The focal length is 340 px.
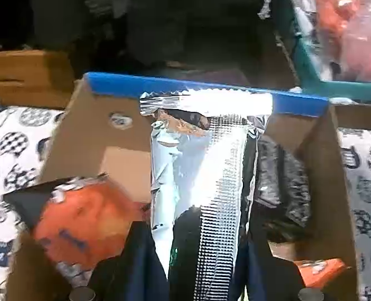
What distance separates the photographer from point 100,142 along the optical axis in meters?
0.357

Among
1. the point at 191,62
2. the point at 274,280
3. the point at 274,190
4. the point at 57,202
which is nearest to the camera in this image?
the point at 274,280

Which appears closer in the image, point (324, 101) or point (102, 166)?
point (324, 101)

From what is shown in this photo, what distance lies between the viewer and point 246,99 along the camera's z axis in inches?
4.79

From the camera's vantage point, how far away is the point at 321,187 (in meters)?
0.281

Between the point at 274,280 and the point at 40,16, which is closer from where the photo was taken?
the point at 274,280

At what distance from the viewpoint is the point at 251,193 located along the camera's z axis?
10.7 cm

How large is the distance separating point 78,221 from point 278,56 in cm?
53.0

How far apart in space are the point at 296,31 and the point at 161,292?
56.3 centimetres

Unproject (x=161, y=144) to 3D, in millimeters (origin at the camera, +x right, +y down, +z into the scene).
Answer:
(-8, -2, 117)

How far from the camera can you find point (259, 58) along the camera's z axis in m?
0.705

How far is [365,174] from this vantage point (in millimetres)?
369

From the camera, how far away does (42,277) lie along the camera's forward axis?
0.752 ft

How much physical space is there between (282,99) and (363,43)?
29.2cm

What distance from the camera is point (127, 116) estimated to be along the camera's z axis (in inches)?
13.34

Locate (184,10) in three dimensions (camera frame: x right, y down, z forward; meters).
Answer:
(-0.002, -0.227, 0.524)

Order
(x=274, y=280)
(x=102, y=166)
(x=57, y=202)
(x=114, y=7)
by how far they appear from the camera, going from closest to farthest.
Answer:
(x=274, y=280), (x=57, y=202), (x=102, y=166), (x=114, y=7)

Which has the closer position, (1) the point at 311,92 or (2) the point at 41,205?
(2) the point at 41,205

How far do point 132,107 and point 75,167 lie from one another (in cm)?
7.9

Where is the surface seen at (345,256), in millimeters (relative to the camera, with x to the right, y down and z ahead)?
(114, 77, 217)

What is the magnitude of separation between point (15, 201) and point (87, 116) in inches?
5.11

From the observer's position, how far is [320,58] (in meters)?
0.551

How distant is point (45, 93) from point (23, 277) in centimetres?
69.3
